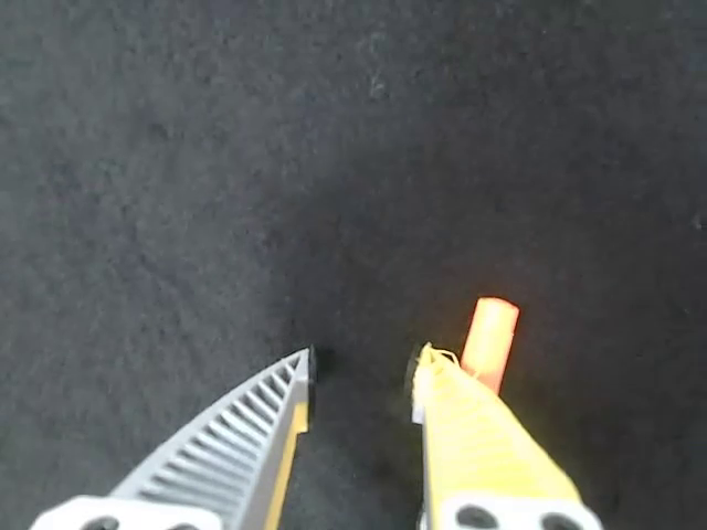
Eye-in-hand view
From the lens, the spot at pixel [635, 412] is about 14 cm away.
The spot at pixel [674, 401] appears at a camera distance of 14 cm.
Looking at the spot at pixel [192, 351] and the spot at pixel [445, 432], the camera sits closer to the spot at pixel [445, 432].
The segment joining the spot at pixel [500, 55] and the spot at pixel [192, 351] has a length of 11 cm.
